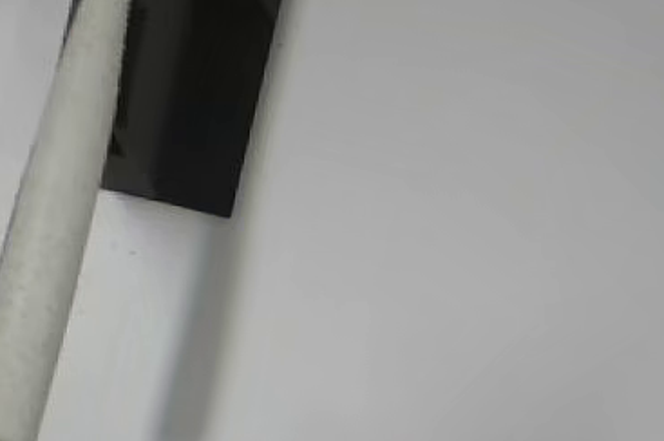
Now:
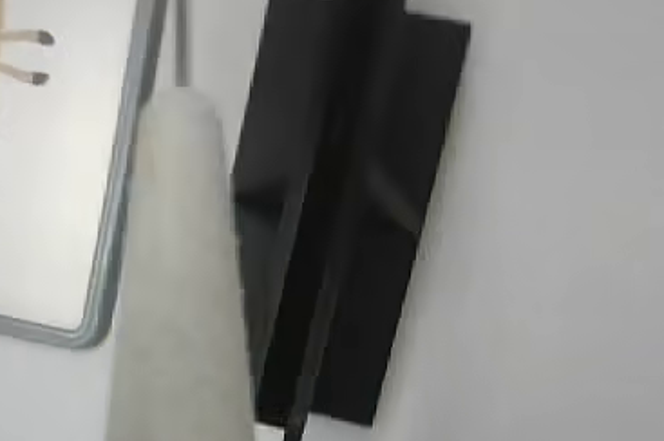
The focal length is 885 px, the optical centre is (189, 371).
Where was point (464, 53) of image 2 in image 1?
out of view
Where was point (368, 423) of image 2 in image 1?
[226, 215]
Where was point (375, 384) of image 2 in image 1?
[232, 175]
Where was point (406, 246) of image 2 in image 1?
[262, 30]
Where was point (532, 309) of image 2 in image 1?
[387, 99]
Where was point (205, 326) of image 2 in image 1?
moved
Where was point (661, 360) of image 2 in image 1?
[510, 150]
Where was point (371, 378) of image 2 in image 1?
[228, 169]
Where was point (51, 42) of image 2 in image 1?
out of view
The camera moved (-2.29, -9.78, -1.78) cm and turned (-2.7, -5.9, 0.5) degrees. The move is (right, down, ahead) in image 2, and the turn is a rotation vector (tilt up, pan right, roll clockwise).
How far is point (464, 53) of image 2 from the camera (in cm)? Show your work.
In image 1: out of view, so can't triangulate
Depth by eye ≈ 33.7 cm
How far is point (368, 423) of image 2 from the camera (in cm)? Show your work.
In image 1: (226, 215)
Lens distortion: small
Without the rotation = (226, 215) rotated by (2.7, 5.9, -0.5) degrees = (317, 169)
Disparity in y = 169 - 423 = -254 px
Pixels from centre = 169 - 371 = -202 px
Depth = (focal length · move down - pixels from centre · move ahead) / disparity = (885 · (-9.78) - (-202) · (-1.78)) / (-254) = (-8655.3 - 359.56) / (-254) = -9014.86 / (-254) = 35.5 cm
